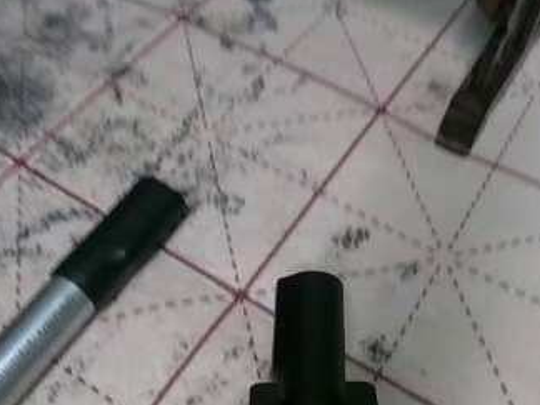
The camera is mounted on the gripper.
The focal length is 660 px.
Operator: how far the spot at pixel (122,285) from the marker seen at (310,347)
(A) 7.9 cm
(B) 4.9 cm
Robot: (A)
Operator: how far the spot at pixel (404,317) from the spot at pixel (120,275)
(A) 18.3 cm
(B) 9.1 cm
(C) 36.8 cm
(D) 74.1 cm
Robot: (B)
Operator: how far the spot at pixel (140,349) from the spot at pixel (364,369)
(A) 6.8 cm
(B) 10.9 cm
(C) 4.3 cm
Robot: (A)
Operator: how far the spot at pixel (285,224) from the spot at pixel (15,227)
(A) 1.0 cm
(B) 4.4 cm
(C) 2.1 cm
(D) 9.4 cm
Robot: (D)
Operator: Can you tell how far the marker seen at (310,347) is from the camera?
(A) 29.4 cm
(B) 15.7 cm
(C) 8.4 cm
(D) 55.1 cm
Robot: (B)
